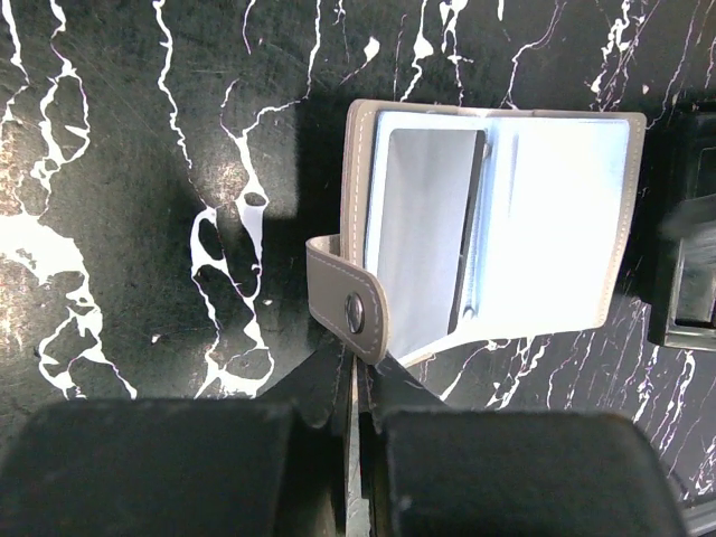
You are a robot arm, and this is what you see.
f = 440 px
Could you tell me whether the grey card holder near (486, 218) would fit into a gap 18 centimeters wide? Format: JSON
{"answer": true}

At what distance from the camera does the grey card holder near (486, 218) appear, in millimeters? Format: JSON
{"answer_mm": 175}

